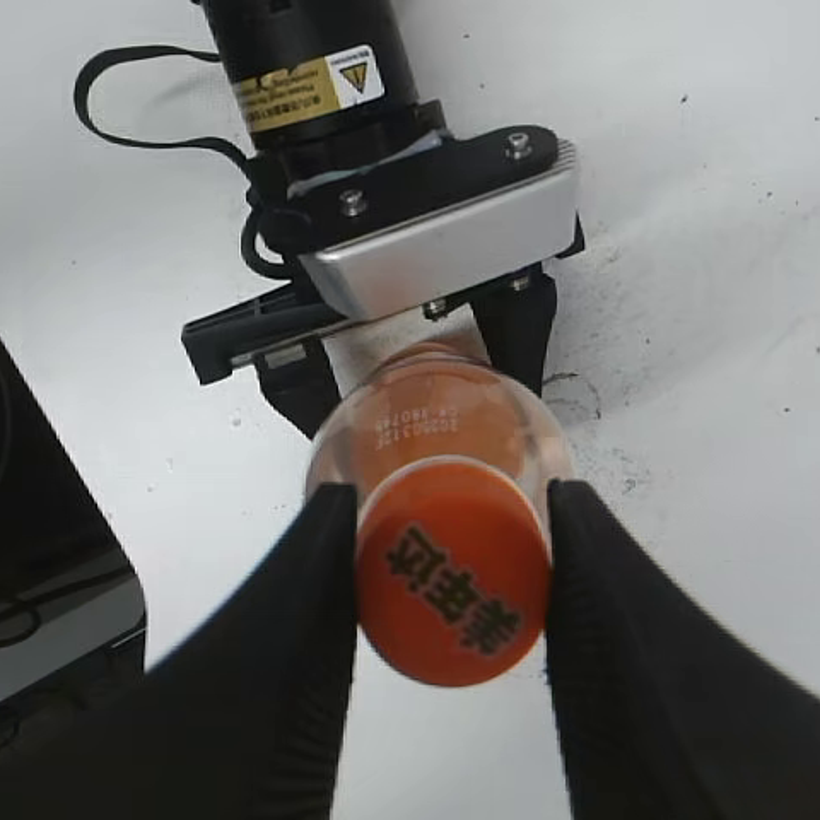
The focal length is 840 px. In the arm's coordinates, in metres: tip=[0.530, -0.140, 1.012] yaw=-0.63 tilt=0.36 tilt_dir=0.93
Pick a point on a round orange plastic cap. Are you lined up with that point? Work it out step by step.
Round orange plastic cap: pixel (455, 579)
Where the gripper would land: (455, 553)
Error right in the image: about 0.001 m
Error up in the image: about -0.001 m
Image right, in the arm's axes = (cos(yaw), sin(yaw)) = (cos(-0.63), sin(-0.63)) = (0.808, -0.589)
Image up, in the arm's axes = (-sin(yaw), cos(yaw)) = (0.589, 0.808)
Move = error right * image right + error up * image up = 0.001 * (0.808, -0.589) + (-0.001) * (0.589, 0.808) = (0.000, -0.001) m
Goal = tip + move = (0.530, -0.140) + (0.000, -0.001) = (0.530, -0.141) m
Distance to move = sqrt(0.000^2 + (-0.001)^2) = 0.001 m
Lined up (within 0.02 m)? 0.001 < 0.02, so yes
